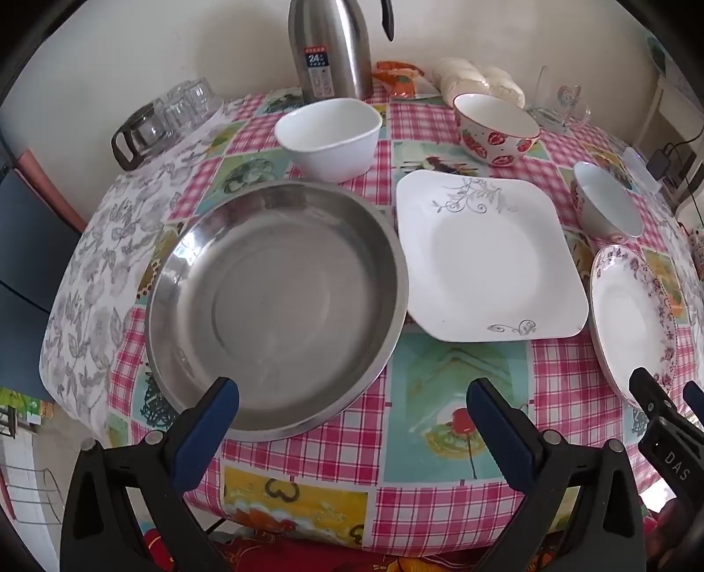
The depth of the point at (165, 130) is 35.4 cm.
From the point at (461, 130) to the point at (248, 168) it is 27.6 cm.
From the camera's viewpoint, the farther of the point at (248, 168) and the point at (368, 307) is the point at (248, 168).
Looking through the camera, the point at (126, 357) is about 22.0 cm away.
Measured from the camera, the point at (461, 130) is 25.0 cm away.
The Euclidean distance from the point at (368, 307) to the point at (341, 524) measures 17.2 cm.
